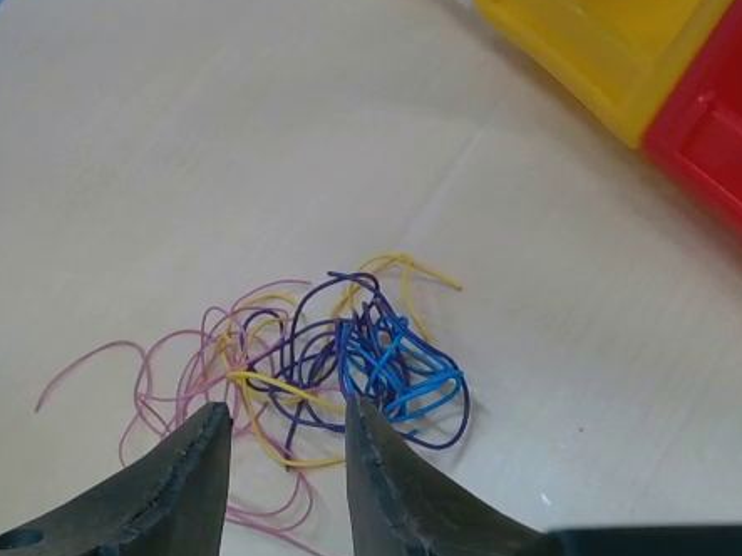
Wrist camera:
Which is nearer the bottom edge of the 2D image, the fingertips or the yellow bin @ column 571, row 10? The fingertips.
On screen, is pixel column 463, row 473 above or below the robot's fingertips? Below.
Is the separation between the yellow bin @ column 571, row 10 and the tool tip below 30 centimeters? Yep.
